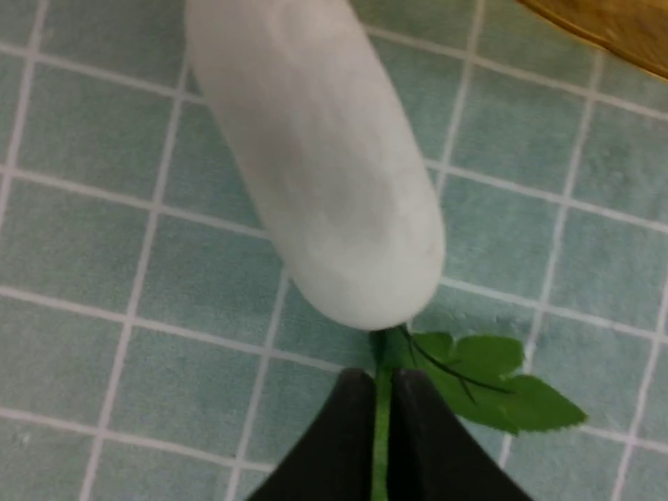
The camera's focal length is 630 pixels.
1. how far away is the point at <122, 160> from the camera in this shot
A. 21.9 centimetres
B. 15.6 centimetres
A.
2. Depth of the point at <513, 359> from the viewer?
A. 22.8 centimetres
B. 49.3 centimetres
A.
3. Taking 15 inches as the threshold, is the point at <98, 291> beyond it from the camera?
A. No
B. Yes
A.
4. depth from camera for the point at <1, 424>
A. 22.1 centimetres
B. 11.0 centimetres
A.
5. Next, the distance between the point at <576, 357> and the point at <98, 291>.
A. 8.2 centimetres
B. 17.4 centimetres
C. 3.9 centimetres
B.
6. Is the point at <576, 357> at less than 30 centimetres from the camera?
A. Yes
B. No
A.
